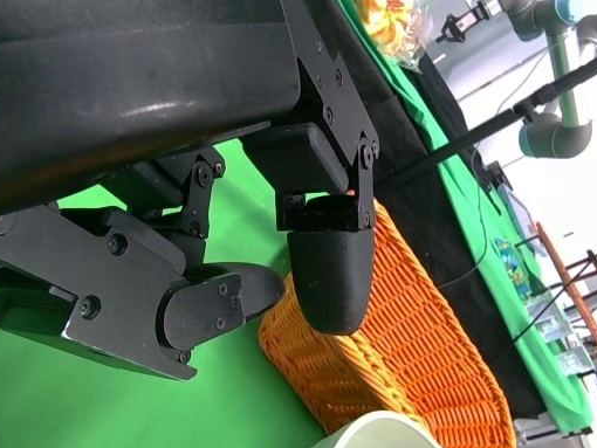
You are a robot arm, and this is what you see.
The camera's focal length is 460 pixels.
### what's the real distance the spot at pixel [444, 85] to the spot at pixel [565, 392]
83.6 centimetres.

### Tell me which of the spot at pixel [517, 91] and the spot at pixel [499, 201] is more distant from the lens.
The spot at pixel [517, 91].

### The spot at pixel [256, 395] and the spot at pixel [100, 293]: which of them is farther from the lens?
The spot at pixel [256, 395].

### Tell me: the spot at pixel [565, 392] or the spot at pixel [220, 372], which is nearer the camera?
The spot at pixel [220, 372].

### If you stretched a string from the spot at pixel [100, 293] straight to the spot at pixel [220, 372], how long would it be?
22.4 centimetres.

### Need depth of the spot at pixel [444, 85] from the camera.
128.7 centimetres.

